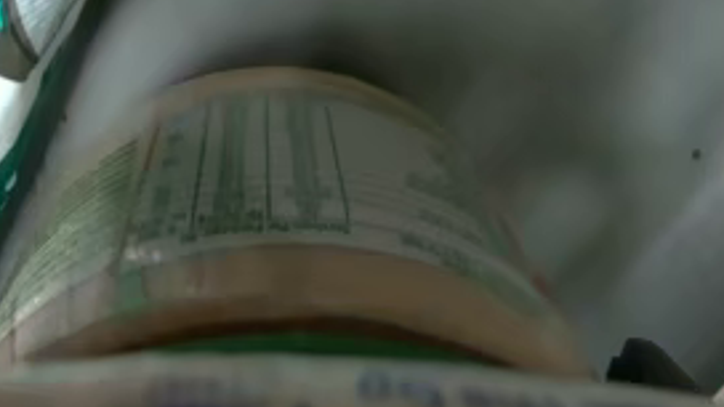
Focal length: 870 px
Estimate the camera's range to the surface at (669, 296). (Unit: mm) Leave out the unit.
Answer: 143
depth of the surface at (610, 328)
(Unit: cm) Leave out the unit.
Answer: 14.6
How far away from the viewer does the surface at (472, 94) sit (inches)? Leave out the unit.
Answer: 4.9
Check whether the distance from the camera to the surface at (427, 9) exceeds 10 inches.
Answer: No
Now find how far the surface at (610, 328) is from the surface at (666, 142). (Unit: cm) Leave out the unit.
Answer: 3.3
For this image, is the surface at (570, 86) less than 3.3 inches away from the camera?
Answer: No
